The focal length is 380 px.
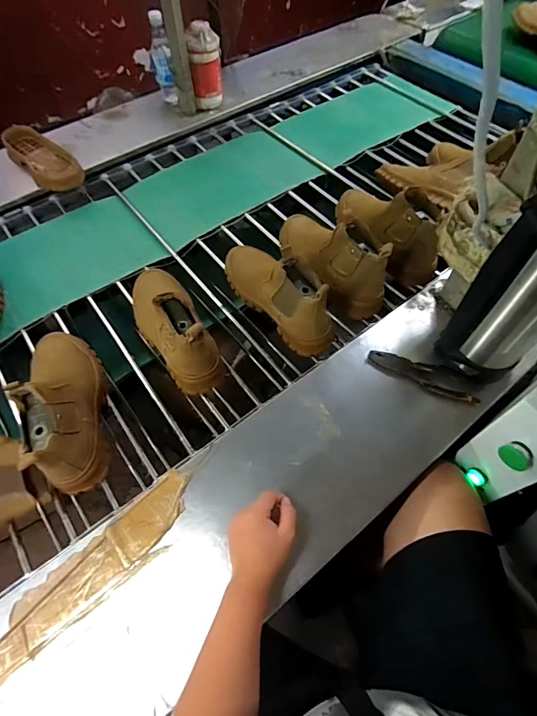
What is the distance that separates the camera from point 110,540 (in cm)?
54.2

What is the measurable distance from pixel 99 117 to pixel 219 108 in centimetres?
37.2

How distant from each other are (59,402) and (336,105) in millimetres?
1289

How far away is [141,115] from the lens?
3.989ft

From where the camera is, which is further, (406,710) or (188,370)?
(188,370)

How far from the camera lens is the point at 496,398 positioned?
67.6 centimetres

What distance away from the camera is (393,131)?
1202 mm

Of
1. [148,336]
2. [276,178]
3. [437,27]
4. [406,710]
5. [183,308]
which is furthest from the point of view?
[437,27]

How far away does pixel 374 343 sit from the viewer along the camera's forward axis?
0.716 metres

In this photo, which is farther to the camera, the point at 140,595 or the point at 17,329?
the point at 17,329

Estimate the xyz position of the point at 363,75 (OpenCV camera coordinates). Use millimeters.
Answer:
(357, -1065, 1449)

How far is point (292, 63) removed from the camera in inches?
53.54

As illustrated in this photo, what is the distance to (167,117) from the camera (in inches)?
47.55

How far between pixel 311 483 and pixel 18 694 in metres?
0.443

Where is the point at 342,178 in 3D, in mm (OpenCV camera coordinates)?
(207, -502, 1076)

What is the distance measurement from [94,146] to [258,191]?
54.3 cm

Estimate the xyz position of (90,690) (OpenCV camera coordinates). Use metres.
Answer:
(-0.214, 0.400, 0.463)

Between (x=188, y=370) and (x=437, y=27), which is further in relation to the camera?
(x=437, y=27)

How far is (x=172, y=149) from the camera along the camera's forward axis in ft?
3.791

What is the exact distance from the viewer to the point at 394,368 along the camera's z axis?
67.9 cm

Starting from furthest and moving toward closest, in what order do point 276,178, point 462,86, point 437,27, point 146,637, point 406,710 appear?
point 437,27
point 462,86
point 276,178
point 146,637
point 406,710

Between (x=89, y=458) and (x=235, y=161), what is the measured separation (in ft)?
3.039

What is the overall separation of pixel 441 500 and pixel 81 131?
1.364 m
